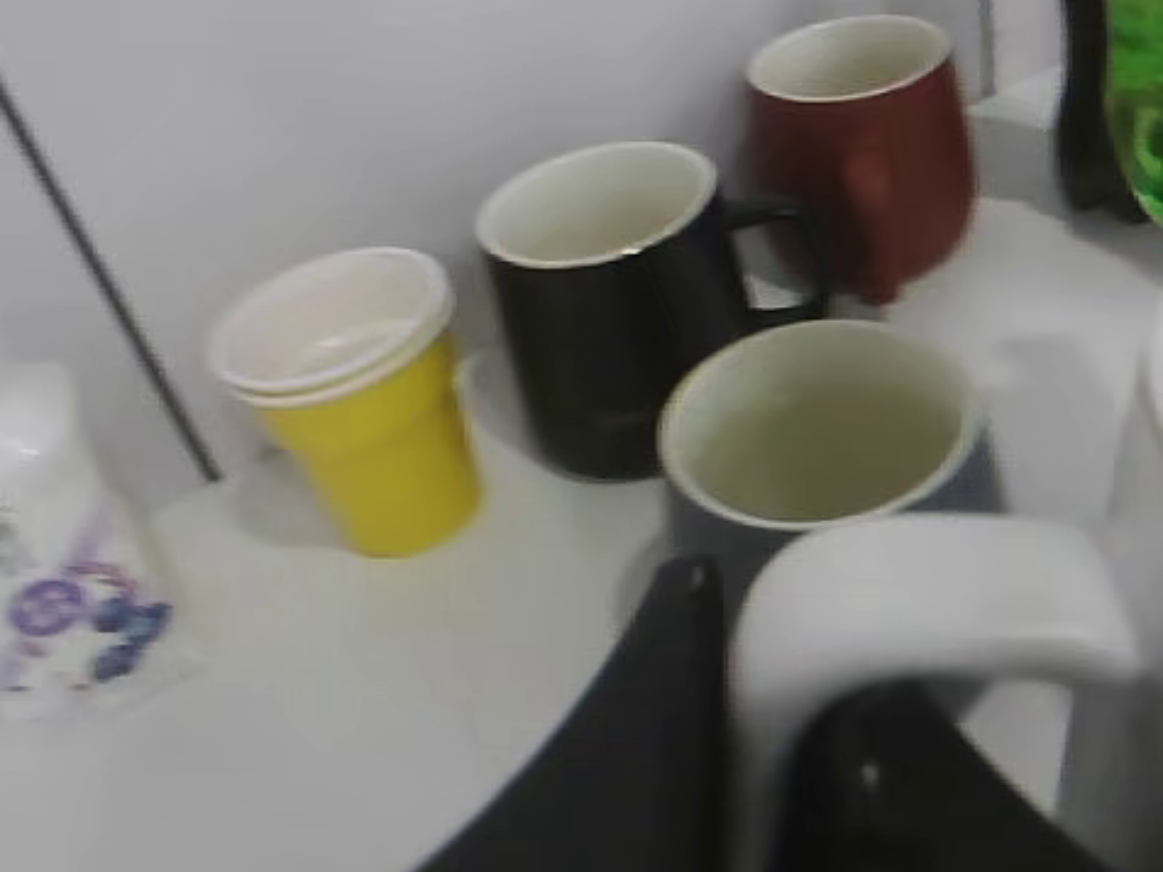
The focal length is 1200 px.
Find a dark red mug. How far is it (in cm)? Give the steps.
Location: (866, 150)
Edge pixels: (749, 180), (971, 143)
Apparent size = sqrt((971 - 749)^2 + (180 - 143)^2) = 225 px
True size ≈ 8.9 cm
Depth = focal length * true size / apparent size = 1200 * 8.9 / 225 = 47.5 cm
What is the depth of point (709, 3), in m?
0.501
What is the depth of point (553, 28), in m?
0.466
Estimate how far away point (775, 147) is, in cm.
46.4
